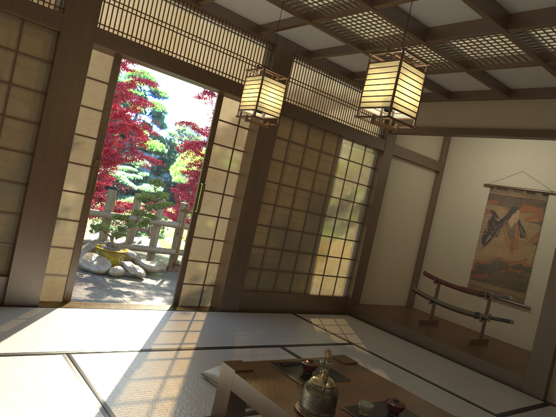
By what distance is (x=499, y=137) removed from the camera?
527 cm

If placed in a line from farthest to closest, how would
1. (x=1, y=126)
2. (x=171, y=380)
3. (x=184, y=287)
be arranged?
(x=184, y=287)
(x=1, y=126)
(x=171, y=380)

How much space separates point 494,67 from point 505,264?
296 cm

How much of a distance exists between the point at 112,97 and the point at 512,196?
202 inches

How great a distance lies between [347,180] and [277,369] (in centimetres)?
373

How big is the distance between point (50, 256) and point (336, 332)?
3.01 meters

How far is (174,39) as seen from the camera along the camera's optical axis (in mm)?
4469

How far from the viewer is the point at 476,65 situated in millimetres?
4569

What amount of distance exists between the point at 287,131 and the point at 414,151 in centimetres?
224

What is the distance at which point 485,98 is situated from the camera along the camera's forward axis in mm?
5383

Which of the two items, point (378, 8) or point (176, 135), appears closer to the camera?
point (378, 8)

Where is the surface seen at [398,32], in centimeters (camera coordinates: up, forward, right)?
(158, 432, 108)

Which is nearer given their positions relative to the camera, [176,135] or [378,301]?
[378,301]

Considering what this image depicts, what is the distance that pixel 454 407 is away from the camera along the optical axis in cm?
377

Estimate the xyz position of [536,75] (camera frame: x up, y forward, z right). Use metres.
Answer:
(1.28, 4.63, 2.49)

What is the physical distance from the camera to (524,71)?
4589 mm

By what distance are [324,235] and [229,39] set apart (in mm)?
2601

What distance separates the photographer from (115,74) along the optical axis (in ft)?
14.1

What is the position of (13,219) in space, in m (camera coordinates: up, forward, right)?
(-0.09, 3.87, -2.12)

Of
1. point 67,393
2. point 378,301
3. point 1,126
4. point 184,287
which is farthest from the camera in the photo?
point 378,301

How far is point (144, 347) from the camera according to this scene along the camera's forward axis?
3587mm

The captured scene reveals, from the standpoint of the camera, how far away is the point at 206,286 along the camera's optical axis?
5.22m

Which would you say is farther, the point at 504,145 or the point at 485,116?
the point at 504,145
